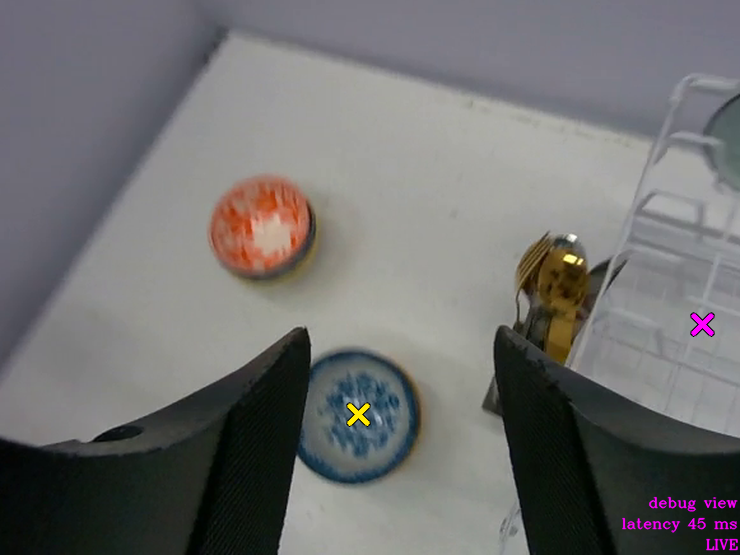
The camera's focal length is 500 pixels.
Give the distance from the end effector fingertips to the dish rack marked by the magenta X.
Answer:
About 0.446 metres.
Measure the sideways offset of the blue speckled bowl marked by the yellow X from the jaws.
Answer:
Left 0.047 metres.
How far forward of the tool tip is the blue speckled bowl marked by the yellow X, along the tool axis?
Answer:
About 0.121 metres.
